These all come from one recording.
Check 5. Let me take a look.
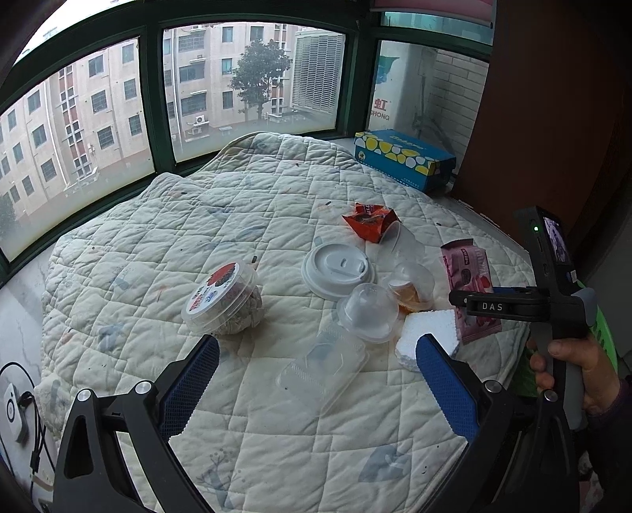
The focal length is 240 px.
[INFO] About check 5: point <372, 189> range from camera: 0.478 m
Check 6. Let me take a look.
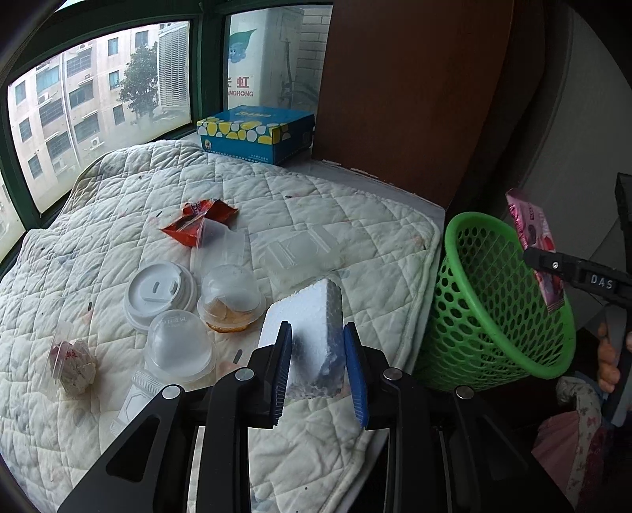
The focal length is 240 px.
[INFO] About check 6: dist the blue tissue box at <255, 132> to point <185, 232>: 0.245 m
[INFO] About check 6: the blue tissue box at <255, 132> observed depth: 0.390 m
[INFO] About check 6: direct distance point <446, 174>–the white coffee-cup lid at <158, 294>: 0.470 m
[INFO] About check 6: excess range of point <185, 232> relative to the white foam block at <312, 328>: 0.140 m
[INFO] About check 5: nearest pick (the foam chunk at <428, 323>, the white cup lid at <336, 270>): The foam chunk
